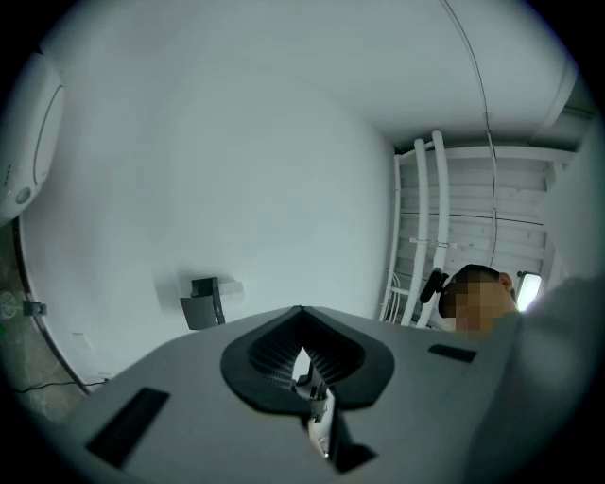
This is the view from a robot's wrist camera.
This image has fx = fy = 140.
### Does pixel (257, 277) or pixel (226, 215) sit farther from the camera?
Pixel (257, 277)

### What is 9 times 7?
9 times 7 is 63.

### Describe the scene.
A fisheye view shows a room with plain pale walls and white pipes running along one side. A grey device with a black, pointed opening fills the bottom of the view, and a person with a blurred face is at the right. A small dark box-like object is near the wall, and a rounded white object is at the left edge.

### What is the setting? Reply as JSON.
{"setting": "indoor room with plain pale walls"}

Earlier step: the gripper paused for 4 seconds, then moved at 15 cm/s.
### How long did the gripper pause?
4 seconds

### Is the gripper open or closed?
I can't tell for sure, because the gripper's jaws aren't clearly visible.

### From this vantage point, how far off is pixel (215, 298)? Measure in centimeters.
40.2 centimeters

